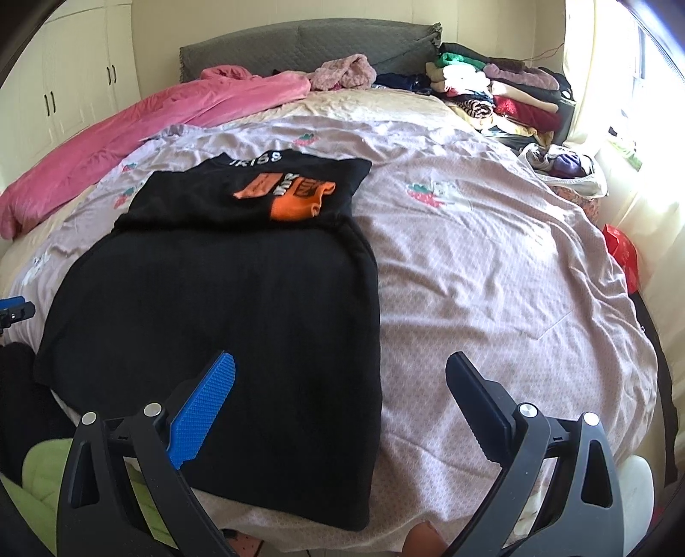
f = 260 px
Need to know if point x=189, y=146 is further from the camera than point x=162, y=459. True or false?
True.
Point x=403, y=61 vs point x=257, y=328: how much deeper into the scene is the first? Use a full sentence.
From the viewpoint, point x=403, y=61 is farther than point x=257, y=328 by approximately 1.206 m.
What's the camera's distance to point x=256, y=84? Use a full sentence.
From the viewpoint of this photo, point x=256, y=84 is 0.881 m away.
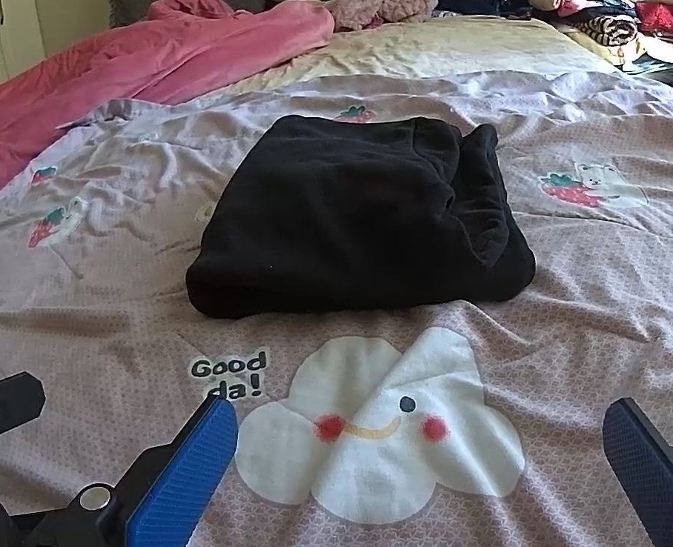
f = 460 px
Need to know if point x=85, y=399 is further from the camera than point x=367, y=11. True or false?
False.
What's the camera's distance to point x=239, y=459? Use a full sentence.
From the viewpoint of this photo, point x=239, y=459 is 0.205 m away.
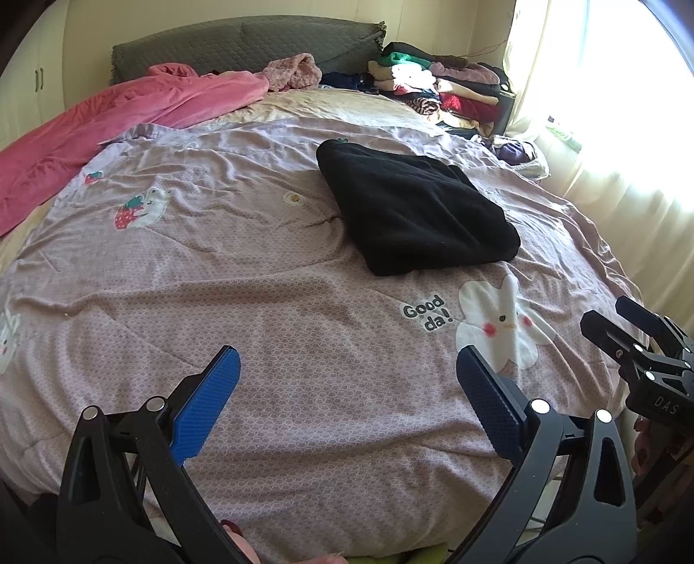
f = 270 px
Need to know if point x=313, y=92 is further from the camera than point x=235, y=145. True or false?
True.
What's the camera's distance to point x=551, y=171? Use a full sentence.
From the viewpoint of this photo, point x=551, y=171 is 1.298 m away.
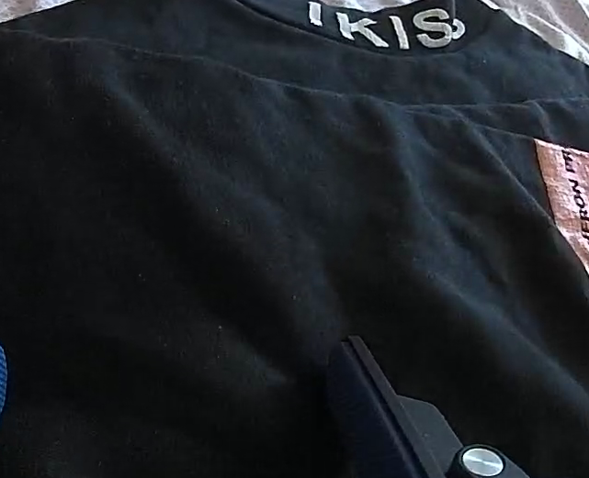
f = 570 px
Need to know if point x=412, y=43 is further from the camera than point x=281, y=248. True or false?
True.
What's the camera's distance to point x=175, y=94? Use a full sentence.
From the viewpoint of this photo, point x=175, y=94 is 0.150 m away.
